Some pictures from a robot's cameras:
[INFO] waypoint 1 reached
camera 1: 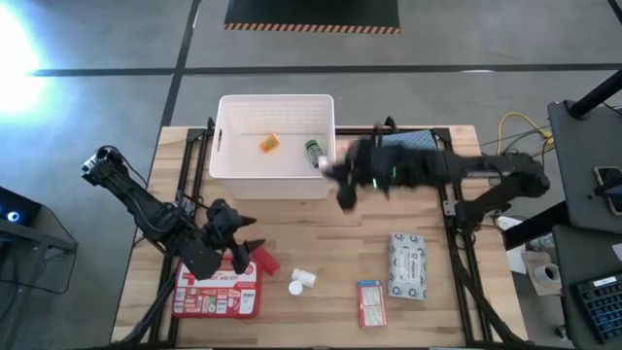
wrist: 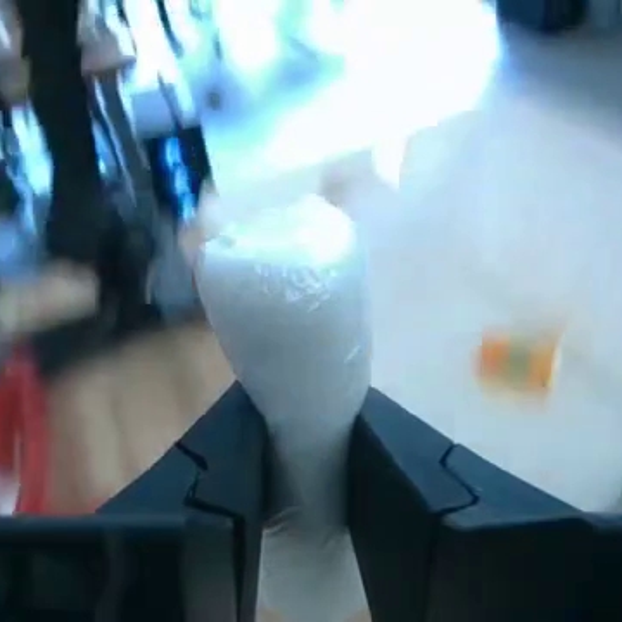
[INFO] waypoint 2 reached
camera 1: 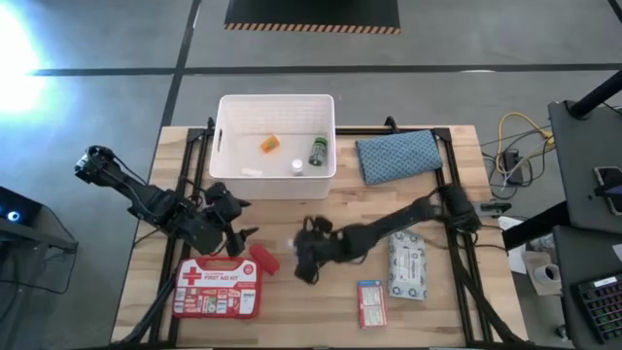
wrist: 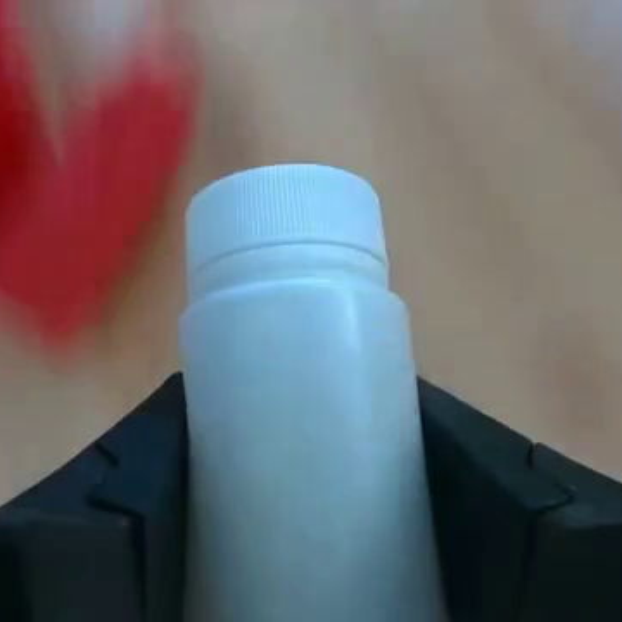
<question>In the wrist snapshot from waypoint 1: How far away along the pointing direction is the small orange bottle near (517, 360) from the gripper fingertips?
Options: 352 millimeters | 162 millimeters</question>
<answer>352 millimeters</answer>
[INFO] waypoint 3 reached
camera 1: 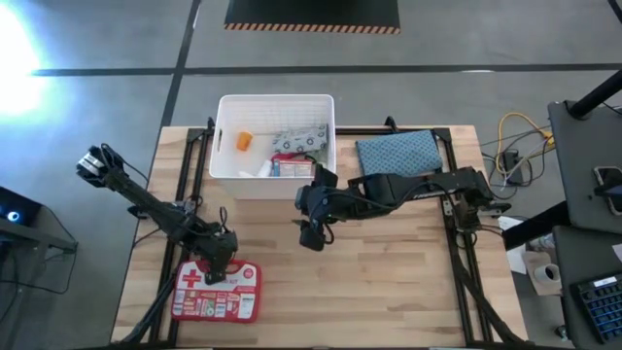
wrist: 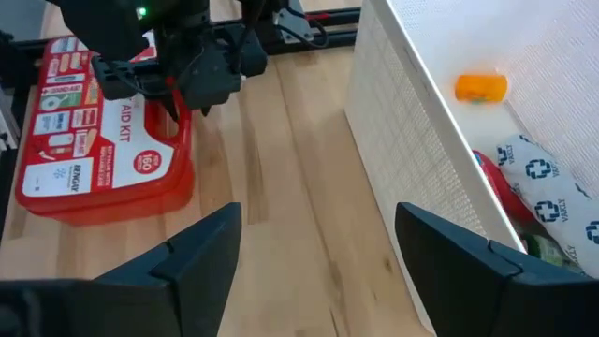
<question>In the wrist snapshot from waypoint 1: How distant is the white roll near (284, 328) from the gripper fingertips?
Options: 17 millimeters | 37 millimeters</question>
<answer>37 millimeters</answer>
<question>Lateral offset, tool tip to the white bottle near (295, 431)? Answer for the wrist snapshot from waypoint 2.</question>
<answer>left by 5 millimeters</answer>
